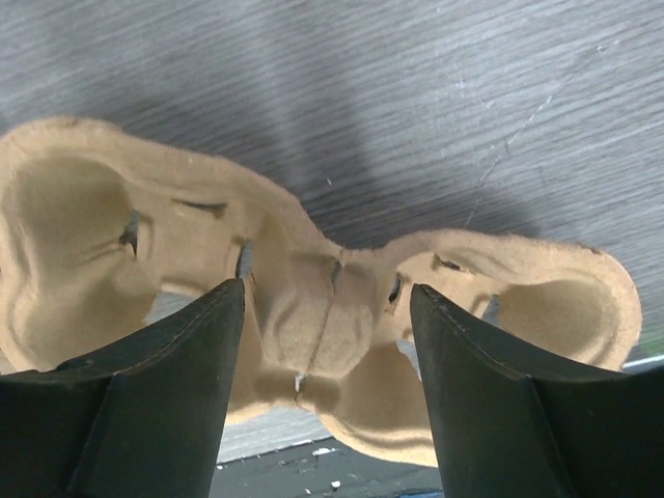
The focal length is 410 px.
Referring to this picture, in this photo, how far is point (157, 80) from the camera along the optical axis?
0.470 feet

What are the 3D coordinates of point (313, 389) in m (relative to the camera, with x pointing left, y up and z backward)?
(0.007, -0.052, -0.150)

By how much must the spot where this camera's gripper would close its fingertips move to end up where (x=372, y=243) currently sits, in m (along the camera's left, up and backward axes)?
(-0.019, 0.020, -0.021)

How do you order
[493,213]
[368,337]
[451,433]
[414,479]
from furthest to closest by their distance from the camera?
[414,479] > [493,213] > [368,337] > [451,433]

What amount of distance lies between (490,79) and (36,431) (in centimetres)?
15.7

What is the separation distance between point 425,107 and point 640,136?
0.276 ft

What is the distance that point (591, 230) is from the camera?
169mm

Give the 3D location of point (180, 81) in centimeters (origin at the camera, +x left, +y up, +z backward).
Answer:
(5.5, 5.9, -14.4)

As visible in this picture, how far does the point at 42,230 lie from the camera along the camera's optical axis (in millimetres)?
123

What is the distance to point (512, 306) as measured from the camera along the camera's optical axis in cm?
17.7

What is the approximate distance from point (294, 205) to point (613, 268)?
0.101m

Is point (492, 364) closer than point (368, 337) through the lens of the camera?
Yes

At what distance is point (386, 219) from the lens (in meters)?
0.166

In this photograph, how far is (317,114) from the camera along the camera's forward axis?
0.488 ft

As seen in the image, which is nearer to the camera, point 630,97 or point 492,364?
point 492,364

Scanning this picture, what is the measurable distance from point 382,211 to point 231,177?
0.071 m

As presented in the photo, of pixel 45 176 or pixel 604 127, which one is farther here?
pixel 604 127

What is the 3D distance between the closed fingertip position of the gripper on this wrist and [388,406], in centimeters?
5.3

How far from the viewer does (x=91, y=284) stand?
149 mm

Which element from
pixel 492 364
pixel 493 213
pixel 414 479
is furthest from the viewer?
pixel 414 479

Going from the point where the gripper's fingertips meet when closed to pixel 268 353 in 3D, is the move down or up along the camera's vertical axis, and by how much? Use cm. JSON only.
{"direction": "down", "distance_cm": 1.9}

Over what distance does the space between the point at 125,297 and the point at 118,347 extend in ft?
0.284

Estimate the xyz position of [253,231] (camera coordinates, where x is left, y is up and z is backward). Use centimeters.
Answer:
(3.2, 0.7, -16.5)

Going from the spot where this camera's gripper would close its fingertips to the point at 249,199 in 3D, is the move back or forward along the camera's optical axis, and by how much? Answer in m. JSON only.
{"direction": "back", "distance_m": 0.031}

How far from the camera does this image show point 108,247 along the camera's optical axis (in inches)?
5.94

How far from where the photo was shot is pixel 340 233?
16.8 cm

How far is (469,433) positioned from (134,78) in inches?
6.00
